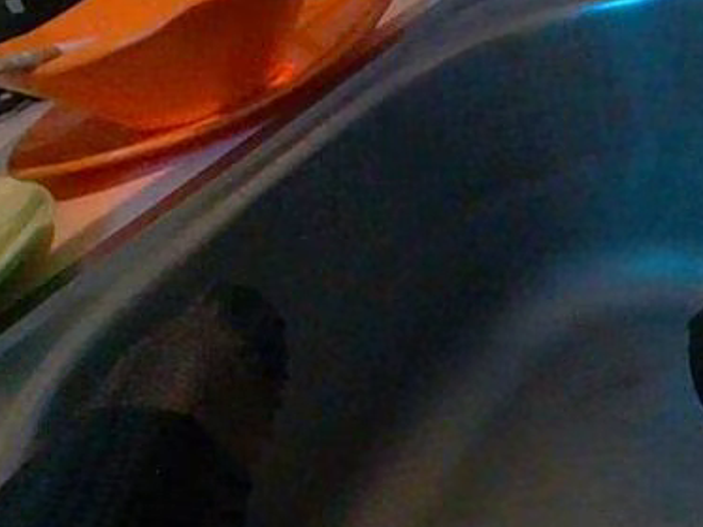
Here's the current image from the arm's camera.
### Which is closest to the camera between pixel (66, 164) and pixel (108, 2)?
Pixel (66, 164), by the look of it.

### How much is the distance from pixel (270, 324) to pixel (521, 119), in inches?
I get 11.7 inches.

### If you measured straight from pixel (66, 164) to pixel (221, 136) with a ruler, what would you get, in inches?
approx 2.9 inches

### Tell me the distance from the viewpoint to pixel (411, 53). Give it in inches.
Roughly 14.7 inches from the viewpoint.

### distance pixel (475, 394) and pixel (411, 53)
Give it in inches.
They're about 6.9 inches apart.

